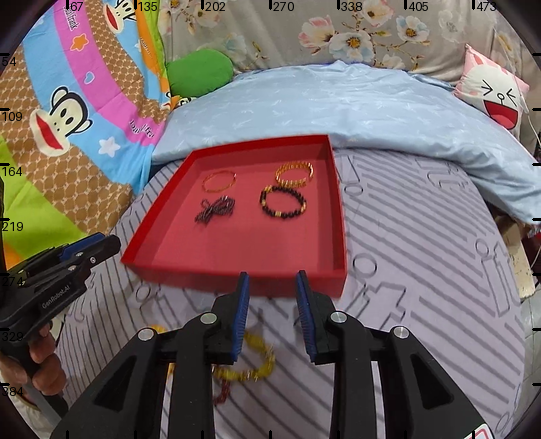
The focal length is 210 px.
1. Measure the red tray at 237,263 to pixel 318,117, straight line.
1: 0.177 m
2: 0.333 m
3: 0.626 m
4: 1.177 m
2
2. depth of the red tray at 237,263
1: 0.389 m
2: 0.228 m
2
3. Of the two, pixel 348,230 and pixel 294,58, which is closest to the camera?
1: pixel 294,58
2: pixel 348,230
2
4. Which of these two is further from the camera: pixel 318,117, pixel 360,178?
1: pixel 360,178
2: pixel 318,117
2
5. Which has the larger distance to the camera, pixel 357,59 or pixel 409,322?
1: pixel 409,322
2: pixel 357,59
2
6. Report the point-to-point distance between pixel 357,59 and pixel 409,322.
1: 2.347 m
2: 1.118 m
2
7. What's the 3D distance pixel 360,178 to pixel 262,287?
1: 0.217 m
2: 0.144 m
1
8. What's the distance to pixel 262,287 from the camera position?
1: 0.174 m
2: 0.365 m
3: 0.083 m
1
